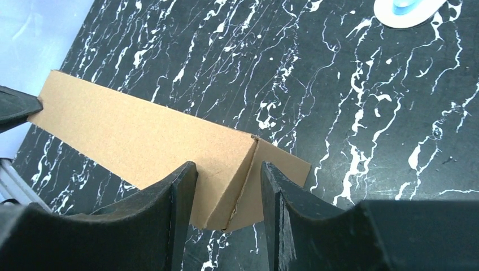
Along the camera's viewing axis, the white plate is 0.295 m out.
